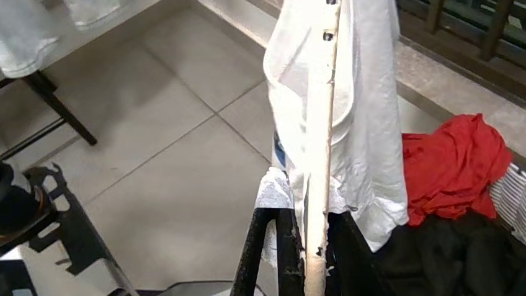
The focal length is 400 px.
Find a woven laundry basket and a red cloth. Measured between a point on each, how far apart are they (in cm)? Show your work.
Woven laundry basket: at (523, 202), depth ≈ 62.0 cm
Red cloth: at (456, 159), depth ≈ 61.8 cm
Offset in the image plane ≈ 12.5 cm
Depth offset = 62.0 − 61.8 = 0.2 cm
Total distance = √(offset in the image plane² + depth offset²) = √(12.5² + 0.2²) = 12.5 cm
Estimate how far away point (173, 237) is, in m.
1.075
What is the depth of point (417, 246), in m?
0.610
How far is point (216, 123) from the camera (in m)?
1.274
